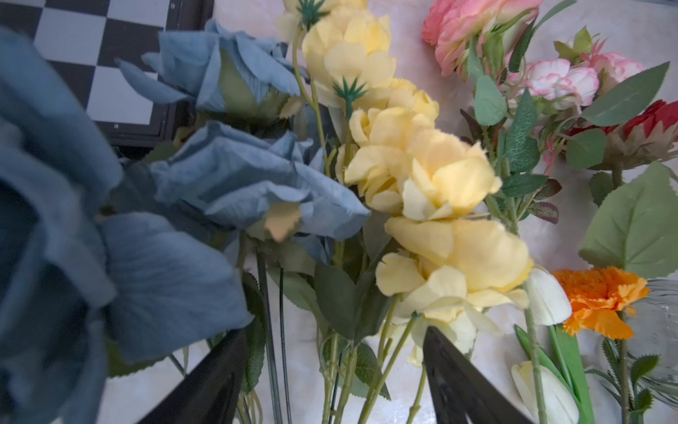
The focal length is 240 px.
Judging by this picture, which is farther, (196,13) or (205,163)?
(196,13)

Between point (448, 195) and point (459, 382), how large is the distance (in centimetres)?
5.9

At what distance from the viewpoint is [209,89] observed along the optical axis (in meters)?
0.100

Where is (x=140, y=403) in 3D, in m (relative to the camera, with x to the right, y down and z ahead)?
(-0.126, 0.119, 0.153)

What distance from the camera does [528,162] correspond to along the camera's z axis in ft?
0.667

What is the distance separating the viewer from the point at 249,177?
7.7 centimetres

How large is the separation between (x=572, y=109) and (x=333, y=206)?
260 mm

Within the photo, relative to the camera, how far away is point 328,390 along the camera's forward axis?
127mm

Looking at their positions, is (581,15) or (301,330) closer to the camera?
(301,330)

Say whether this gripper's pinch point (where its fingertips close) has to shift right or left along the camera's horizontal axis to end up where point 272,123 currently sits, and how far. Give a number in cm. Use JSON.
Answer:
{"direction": "left", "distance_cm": 3.1}

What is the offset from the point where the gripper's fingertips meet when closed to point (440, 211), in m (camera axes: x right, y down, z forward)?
(0.041, -0.049, -0.001)

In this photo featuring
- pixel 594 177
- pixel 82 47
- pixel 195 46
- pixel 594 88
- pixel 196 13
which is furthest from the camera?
pixel 594 177

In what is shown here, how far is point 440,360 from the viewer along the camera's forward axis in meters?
0.082

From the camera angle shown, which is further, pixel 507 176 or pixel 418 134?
pixel 507 176

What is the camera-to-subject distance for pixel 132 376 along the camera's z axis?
155 millimetres

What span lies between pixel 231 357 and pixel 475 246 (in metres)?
0.091

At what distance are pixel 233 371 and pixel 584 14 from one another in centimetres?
51.7

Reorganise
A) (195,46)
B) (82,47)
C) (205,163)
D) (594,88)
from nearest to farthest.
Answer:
(205,163), (195,46), (82,47), (594,88)

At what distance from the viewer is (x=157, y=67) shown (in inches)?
4.22

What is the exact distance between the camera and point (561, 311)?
18.2cm

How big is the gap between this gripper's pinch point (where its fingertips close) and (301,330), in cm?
9.2

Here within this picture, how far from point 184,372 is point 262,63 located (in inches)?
7.33

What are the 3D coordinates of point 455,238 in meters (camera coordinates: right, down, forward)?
(0.043, 0.011, 0.085)

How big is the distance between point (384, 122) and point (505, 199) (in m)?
0.147

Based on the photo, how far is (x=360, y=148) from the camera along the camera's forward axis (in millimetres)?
116

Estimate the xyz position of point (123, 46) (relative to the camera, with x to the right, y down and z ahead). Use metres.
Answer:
(-0.143, -0.101, 0.159)

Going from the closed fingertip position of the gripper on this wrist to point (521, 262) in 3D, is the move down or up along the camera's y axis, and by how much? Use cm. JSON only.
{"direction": "up", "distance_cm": 3.3}
